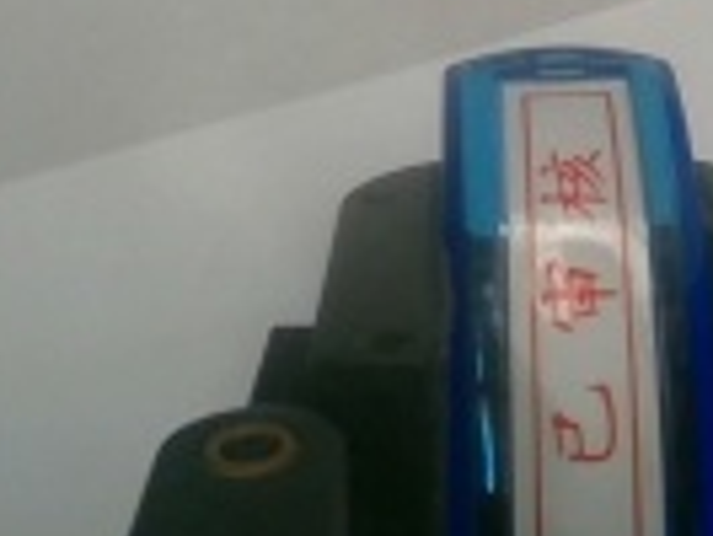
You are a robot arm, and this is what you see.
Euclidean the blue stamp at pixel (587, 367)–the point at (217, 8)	9.6 cm.
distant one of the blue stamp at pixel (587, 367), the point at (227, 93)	The point at (227, 93).
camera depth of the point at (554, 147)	8.9 cm.
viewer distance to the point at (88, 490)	13.8 cm.
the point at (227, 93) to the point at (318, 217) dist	2.2 cm.
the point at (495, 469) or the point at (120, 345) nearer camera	The point at (495, 469).
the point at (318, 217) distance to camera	14.8 cm.
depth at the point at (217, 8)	16.1 cm.
